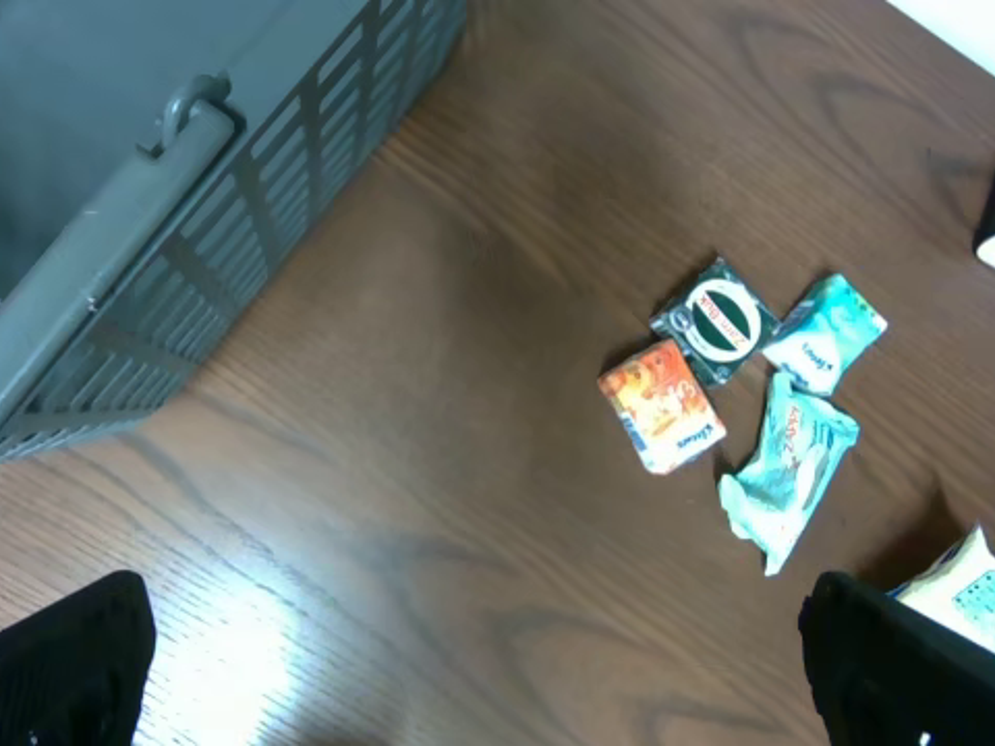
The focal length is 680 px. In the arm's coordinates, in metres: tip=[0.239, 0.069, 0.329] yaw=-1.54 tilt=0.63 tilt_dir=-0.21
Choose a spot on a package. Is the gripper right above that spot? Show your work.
Package: pixel (772, 494)
Spot straight below the gripper: (376, 504)
Gap right in the image ≈ 0.256 m
Gap up in the image ≈ 0.008 m
Image right, in the arm's axes = (cos(yaw), sin(yaw)) = (cos(-1.54), sin(-1.54)) = (0.031, -1.000)
Image up, in the arm's axes = (-sin(yaw), cos(yaw)) = (1.000, 0.031)
Move = gap right × image right + gap up × image up = 0.256 × (0.031, -1.000) + 0.008 × (1.000, 0.031) = (0.016, -0.256) m
New position = tip + move = (0.239, 0.069) + (0.016, -0.256) = (0.255, -0.187) m
Length of the move = √(0.016² + (-0.256)²) = 0.256 m
Lined up (within 0.02 m)? 0.256 ≥ 0.02, so no
